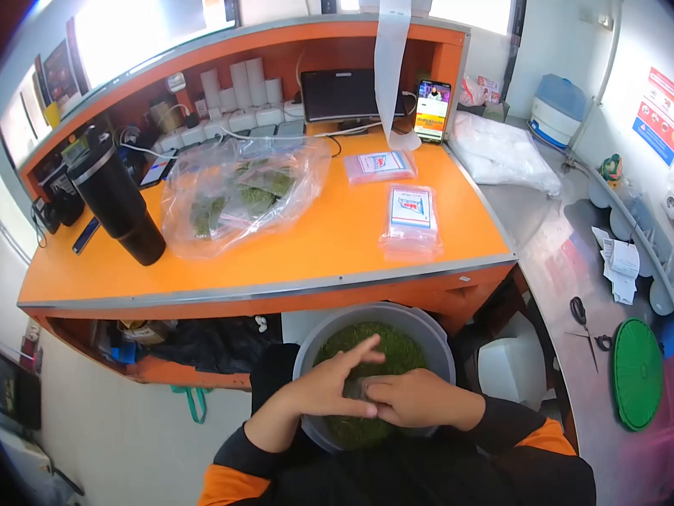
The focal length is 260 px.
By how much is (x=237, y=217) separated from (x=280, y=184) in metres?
0.089

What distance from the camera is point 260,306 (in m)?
0.397

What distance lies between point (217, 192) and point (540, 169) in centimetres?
76.0

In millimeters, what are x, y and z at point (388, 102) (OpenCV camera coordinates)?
(104, -319, 473)

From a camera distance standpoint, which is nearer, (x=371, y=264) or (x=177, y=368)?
(x=371, y=264)

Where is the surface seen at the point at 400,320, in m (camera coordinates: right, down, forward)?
(0.114, 0.122, 0.448)

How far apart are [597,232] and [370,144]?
0.633m

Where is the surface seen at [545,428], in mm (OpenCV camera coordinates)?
(270, 232, 195)

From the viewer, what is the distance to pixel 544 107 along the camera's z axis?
2.205ft

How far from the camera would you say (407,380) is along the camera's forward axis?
0.876ft

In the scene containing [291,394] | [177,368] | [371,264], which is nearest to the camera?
[291,394]

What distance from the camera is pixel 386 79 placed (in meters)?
0.438

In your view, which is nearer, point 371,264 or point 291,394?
point 291,394

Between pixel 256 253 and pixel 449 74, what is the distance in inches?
21.53

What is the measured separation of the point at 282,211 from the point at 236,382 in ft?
2.901

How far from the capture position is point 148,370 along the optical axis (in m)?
0.919

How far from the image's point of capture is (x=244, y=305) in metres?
0.400

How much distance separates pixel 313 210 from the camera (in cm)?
42.4

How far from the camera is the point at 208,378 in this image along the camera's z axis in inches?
36.32

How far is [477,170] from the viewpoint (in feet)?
1.666

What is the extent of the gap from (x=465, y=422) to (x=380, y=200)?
35.7 cm

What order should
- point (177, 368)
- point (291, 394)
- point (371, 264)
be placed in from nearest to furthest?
1. point (291, 394)
2. point (371, 264)
3. point (177, 368)
